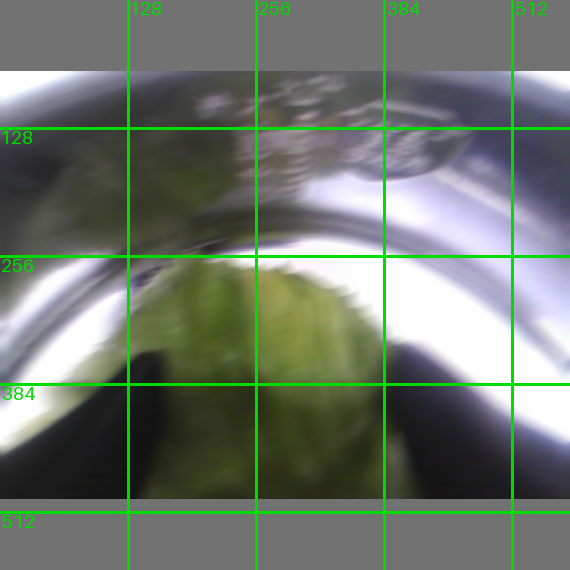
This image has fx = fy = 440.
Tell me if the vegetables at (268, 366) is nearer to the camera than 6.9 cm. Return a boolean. false
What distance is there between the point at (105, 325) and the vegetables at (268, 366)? around 5.9 cm
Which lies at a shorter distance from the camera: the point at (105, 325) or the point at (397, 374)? the point at (397, 374)
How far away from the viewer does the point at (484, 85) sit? around 9.6 cm
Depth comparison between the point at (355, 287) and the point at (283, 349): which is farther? the point at (355, 287)
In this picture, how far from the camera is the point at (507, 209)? around 12.2 cm
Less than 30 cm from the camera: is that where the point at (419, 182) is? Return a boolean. true
